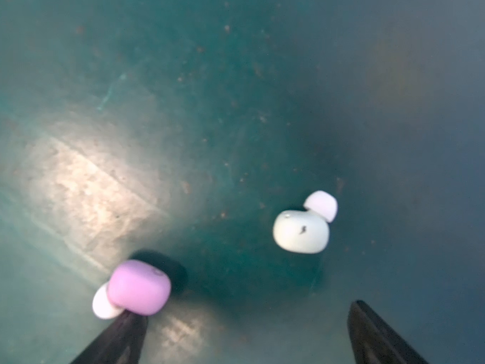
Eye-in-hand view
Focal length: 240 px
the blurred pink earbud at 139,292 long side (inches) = 1
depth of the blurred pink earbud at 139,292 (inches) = 3
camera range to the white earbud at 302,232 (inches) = 4
